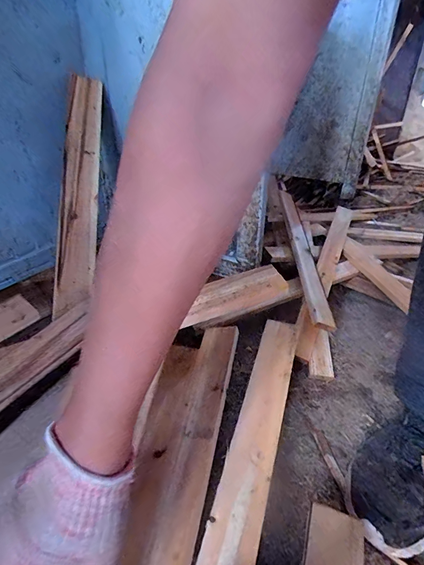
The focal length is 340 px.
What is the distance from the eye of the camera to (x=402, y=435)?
1.389 ft

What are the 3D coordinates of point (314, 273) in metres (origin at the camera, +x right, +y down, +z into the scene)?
(0.208, -0.018, 0.692)

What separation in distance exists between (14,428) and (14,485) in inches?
4.18

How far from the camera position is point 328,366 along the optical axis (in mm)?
602

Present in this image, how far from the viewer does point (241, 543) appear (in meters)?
0.325

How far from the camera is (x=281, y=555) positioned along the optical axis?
372 mm

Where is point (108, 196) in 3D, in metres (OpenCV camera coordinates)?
(-0.210, -0.176, 0.692)

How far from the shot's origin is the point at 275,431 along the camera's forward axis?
409 millimetres

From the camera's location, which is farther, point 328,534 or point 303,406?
point 303,406

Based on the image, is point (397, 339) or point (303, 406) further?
point (397, 339)

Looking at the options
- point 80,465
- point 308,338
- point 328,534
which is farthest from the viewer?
point 308,338

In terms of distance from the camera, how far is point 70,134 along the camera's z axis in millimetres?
523

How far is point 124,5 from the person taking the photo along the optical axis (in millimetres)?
502

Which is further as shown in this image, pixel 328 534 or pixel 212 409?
pixel 212 409

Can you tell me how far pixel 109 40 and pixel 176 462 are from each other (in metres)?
0.620

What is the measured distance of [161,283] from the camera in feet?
0.673

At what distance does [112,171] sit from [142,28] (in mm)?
243

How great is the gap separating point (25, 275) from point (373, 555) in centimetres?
62.6

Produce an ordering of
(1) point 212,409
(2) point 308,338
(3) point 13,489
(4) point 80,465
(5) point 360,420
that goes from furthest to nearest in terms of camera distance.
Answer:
(2) point 308,338
(5) point 360,420
(1) point 212,409
(3) point 13,489
(4) point 80,465

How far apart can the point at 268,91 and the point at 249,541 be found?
1.241ft

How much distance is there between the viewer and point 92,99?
563mm

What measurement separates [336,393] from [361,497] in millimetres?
193

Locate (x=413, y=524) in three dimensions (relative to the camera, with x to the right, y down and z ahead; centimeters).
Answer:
(21.7, 26.2, 36.7)
